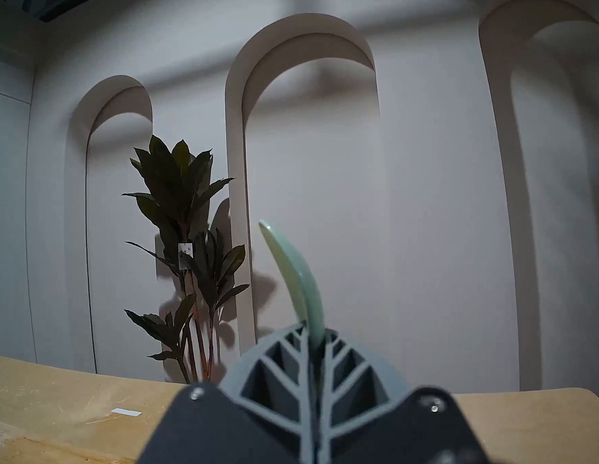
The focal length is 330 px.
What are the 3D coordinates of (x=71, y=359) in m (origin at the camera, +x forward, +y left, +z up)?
(2.049, 1.524, -0.844)

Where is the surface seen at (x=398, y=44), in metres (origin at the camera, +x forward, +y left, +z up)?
(1.502, -0.463, 0.893)

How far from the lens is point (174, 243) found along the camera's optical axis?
1557 millimetres

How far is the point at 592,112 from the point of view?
136.3 centimetres

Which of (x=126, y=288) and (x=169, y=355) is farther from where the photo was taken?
(x=126, y=288)

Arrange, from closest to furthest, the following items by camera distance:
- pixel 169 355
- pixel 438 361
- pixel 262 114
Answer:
pixel 438 361 → pixel 169 355 → pixel 262 114

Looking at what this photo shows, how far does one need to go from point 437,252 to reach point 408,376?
0.570 m

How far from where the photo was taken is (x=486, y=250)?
1332 mm

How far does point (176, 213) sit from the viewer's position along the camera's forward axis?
5.165 ft

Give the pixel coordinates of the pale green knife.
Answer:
(293,269)

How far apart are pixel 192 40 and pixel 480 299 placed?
6.751 ft

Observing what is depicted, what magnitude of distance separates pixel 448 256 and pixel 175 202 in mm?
1252

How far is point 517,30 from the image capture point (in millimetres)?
1496

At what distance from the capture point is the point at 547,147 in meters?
1.430

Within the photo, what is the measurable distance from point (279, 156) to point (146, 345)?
1446 millimetres

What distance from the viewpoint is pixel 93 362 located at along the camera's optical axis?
2197mm

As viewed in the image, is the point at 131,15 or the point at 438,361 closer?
the point at 438,361

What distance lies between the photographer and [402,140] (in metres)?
1.471
